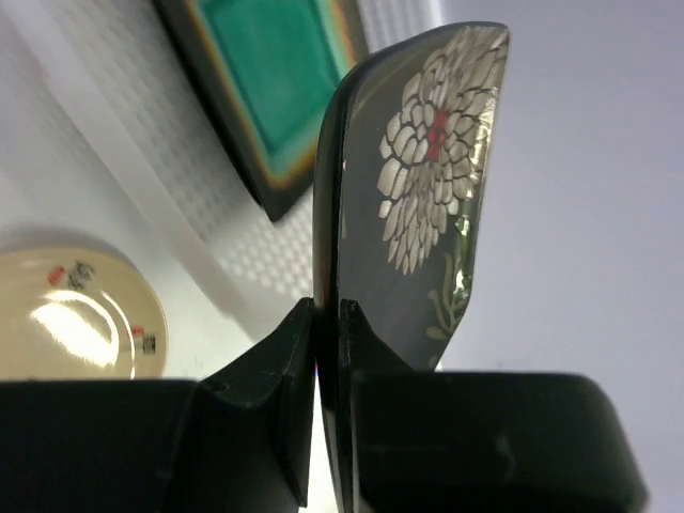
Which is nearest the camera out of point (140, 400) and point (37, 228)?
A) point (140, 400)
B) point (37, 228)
A) point (140, 400)

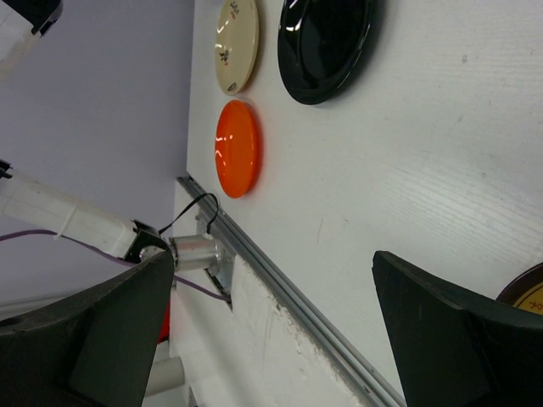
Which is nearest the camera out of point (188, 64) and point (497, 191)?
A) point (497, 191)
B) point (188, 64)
A) point (497, 191)

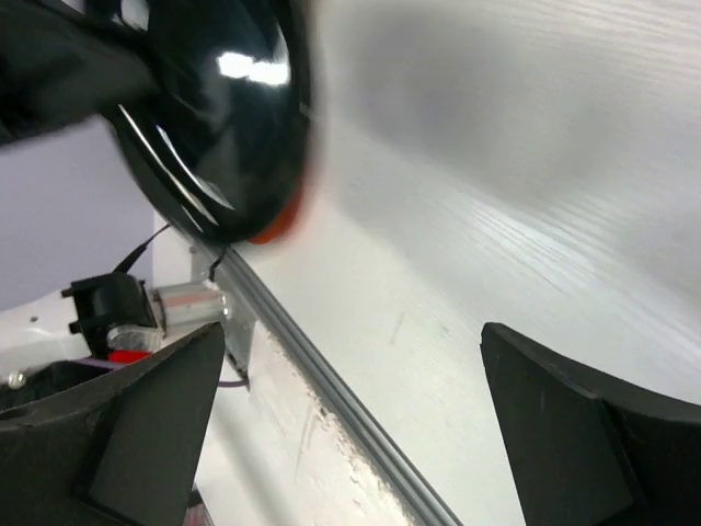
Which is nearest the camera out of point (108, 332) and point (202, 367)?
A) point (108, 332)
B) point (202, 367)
B) point (202, 367)

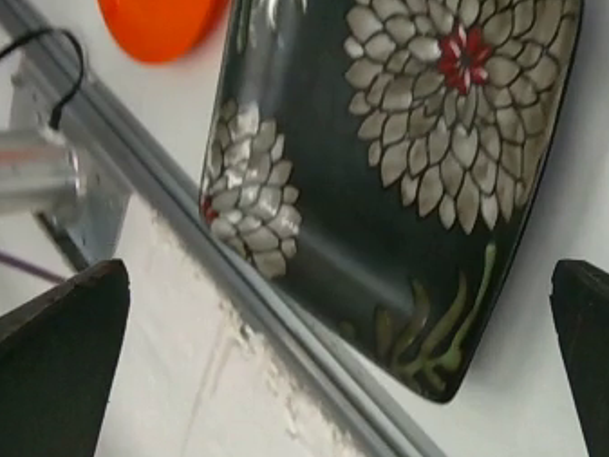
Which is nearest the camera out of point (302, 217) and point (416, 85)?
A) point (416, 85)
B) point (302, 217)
A) point (416, 85)

